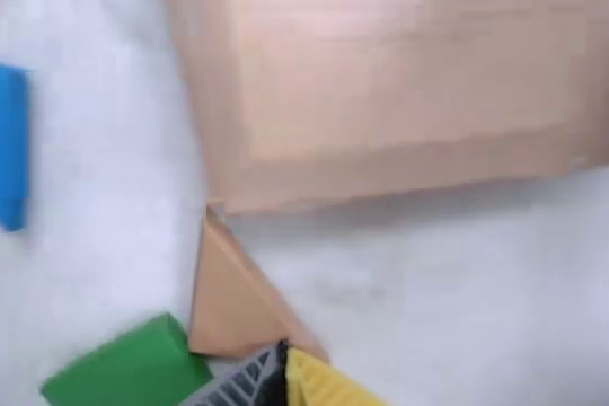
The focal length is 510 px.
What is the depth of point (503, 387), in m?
0.128
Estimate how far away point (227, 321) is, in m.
0.119
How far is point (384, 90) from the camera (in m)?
0.107
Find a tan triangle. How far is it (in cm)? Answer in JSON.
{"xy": [232, 298], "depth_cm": 11.8}
